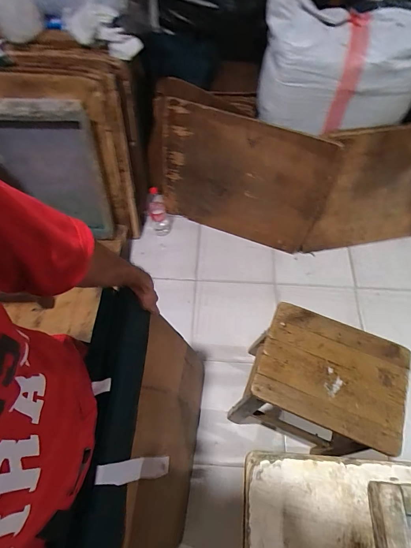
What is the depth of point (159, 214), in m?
1.584
